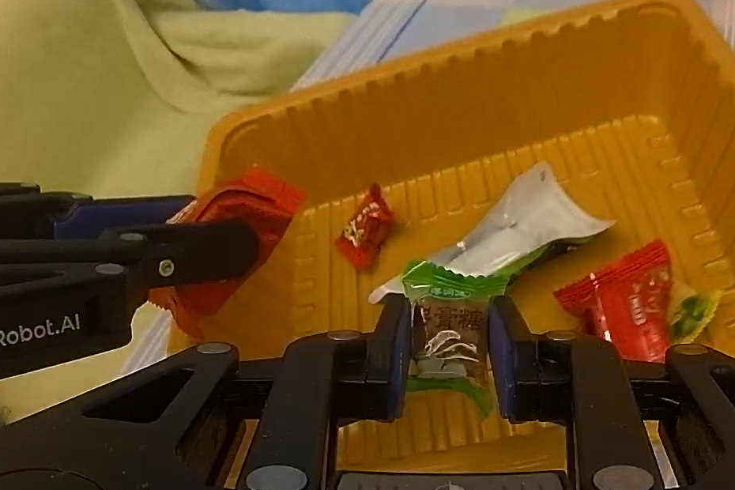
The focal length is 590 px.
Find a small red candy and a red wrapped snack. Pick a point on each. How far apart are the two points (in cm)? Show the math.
Small red candy: at (363, 226), depth ≈ 30.1 cm
Red wrapped snack: at (633, 300), depth ≈ 21.8 cm
Offset in the image plane ≈ 11.7 cm
Depth offset = 30.1 − 21.8 = 8.3 cm
Straight-line distance = √(offset in the image plane² + depth offset²) = √(11.7² + 8.3²) = 14.3 cm
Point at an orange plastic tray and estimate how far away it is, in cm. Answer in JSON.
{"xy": [725, 64], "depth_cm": 24.3}
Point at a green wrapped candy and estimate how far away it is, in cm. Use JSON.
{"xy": [450, 332], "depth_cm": 13.2}
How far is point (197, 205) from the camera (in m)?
0.185
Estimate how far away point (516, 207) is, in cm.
27.5
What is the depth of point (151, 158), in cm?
103.4
